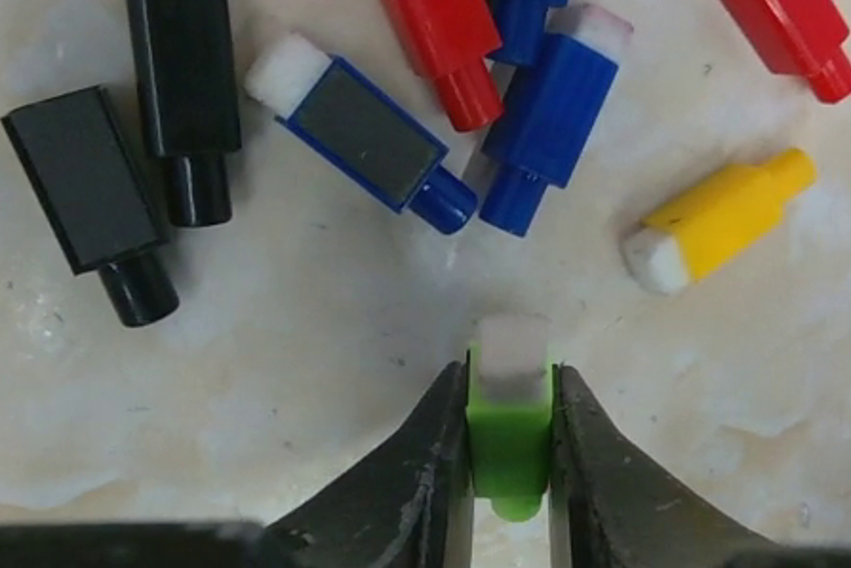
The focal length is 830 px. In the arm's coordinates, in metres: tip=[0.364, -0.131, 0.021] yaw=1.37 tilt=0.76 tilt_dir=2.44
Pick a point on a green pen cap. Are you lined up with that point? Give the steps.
Green pen cap: pixel (511, 433)
Going straight down, the gripper lands at: (493, 372)
Offset right in the picture ~ -0.012 m, ignoring height (the point only appears right of the landing spot because of the viewpoint)
Offset up in the picture ~ 0.004 m
Picture right, in the arm's axes = (cos(yaw), sin(yaw)) = (cos(1.37), sin(1.37)) = (0.199, 0.980)
Picture up, in the arm's axes = (-sin(yaw), cos(yaw)) = (-0.980, 0.199)
Move = offset right * picture right + offset up * picture up = -0.012 * (0.199, 0.980) + 0.004 * (-0.980, 0.199) = (-0.006, -0.011) m
Goal = tip + move = (0.364, -0.131) + (-0.006, -0.011) = (0.358, -0.142) m
Distance to move = sqrt((-0.006)**2 + (-0.011)**2) = 0.013 m
Lined up (within 0.02 m)? 0.013 < 0.02, so yes
